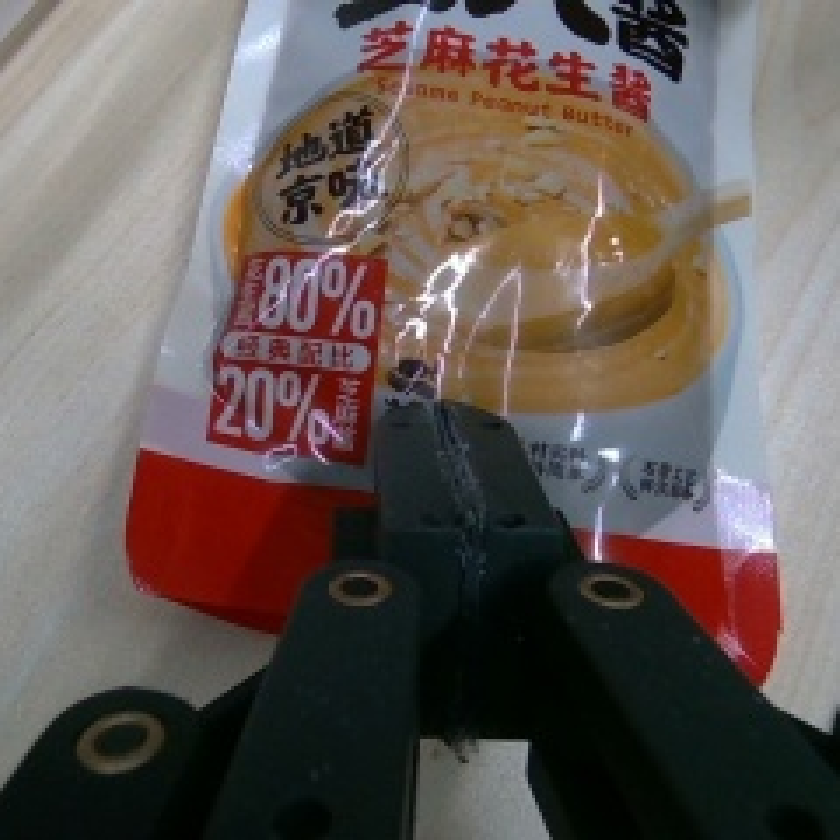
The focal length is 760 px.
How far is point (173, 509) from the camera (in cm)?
10.6
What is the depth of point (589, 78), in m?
0.12
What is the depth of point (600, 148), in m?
0.11
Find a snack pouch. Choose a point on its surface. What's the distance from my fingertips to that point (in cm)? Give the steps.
Where the fingertips would meet: pixel (435, 470), depth ≈ 11.4 cm
Snack pouch: pixel (477, 222), depth ≈ 10.8 cm
Forward = object depth - fingertip depth = 10.8 - 11.4 = -0.6 cm
Right of the fingertips ≈ 0.6 cm
Down from the fingertips ≈ -3.6 cm
Distance = sqrt(forward^2 + right^2 + down^2) = sqrt((-0.6)^2 + 0.6^2 + (-3.6)^2) = 3.7 cm
